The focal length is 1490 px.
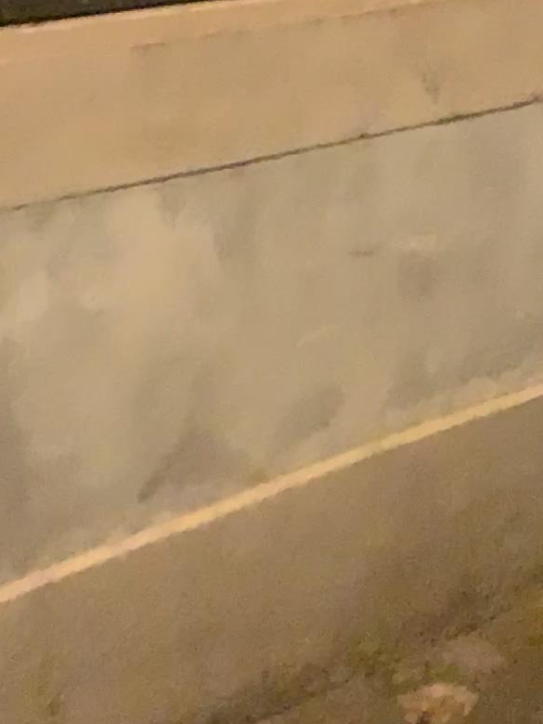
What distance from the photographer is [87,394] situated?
173 cm

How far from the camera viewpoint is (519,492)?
2195mm

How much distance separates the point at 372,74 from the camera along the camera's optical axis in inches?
72.8

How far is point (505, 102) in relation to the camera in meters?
1.99

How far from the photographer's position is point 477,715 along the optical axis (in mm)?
2021

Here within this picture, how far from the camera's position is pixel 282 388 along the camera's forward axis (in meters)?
1.91

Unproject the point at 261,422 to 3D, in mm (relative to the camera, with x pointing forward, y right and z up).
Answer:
(1902, -12, -77)

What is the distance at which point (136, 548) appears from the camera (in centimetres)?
182

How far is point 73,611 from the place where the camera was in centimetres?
179

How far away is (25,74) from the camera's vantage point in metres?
1.59
